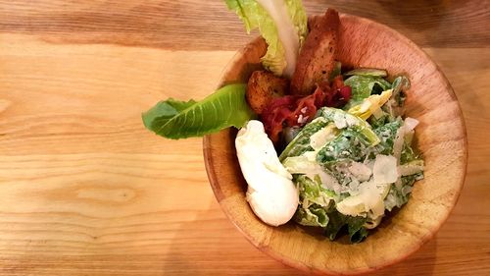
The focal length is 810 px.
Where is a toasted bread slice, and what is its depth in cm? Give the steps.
Position in the image: (317, 54)
Endpoints: (301, 94), (333, 10)
Size in pixels = sqrt((333 - 301)^2 + (94 - 10)^2) = 90 px
Actual size ≈ 7.8 cm
Distance from the camera = focal length * actual size / size in pixels = 810 * 7.8 / 90 = 70.2 cm
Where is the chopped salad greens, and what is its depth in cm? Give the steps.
Position in the image: (354, 160)
Endpoints: (322, 227), (401, 76)
Size in pixels = sqrt((401 - 322)^2 + (227 - 76)^2) = 170 px
Actual size ≈ 14.1 cm
Distance from the camera = focal length * actual size / size in pixels = 810 * 14.1 / 170 = 67.2 cm
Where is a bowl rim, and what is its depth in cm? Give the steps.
Position in the image: (362, 270)
Endpoints: (234, 225), (456, 97)
Size in pixels = sqrt((456 - 234)^2 + (225 - 97)^2) = 256 px
Actual size ≈ 20.7 cm
Distance from the camera = focal length * actual size / size in pixels = 810 * 20.7 / 256 = 65.5 cm
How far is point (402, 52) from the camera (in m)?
0.71
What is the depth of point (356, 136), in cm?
66.9
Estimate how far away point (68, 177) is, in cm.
77.3
